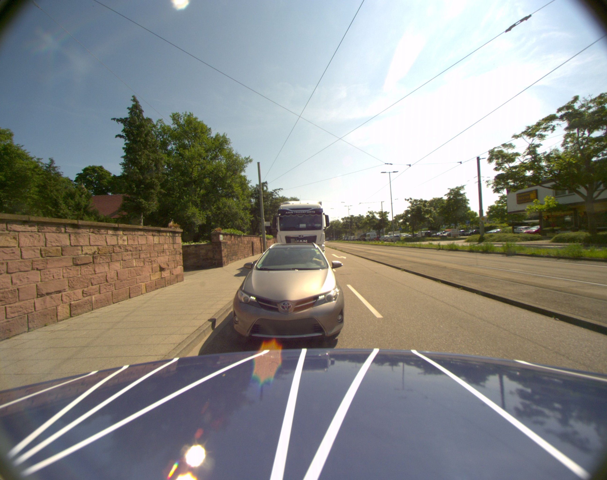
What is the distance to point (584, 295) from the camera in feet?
16.4

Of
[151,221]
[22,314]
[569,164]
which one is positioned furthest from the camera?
[151,221]

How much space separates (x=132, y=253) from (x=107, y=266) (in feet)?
2.54

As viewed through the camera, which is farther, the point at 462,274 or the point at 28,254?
the point at 462,274

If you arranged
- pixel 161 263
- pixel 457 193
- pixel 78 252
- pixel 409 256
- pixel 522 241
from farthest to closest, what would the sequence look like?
1. pixel 457 193
2. pixel 522 241
3. pixel 409 256
4. pixel 161 263
5. pixel 78 252

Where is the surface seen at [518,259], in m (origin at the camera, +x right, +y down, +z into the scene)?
(10.81, 0.86, 10.79)

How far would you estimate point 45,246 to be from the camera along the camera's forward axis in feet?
12.7

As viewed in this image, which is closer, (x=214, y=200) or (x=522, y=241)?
(x=522, y=241)

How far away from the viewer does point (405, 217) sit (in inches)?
1752

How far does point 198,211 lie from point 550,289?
26.1m

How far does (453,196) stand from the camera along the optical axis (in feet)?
132

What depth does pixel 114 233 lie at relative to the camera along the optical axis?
525cm

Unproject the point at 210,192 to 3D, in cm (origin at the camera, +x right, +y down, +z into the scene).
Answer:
(-1441, -759, 3260)

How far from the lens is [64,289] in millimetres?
4145

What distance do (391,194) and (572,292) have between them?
2572cm

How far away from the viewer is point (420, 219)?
4265 cm

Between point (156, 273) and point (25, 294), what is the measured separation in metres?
3.10

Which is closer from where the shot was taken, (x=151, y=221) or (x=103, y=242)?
(x=103, y=242)

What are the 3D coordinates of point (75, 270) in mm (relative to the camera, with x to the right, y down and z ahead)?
(-4651, 577, 4317)

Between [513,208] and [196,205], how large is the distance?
41760 mm

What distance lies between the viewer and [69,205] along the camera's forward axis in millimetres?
19499

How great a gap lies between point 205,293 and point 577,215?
3805 cm

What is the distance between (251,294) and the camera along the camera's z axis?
3.27 meters
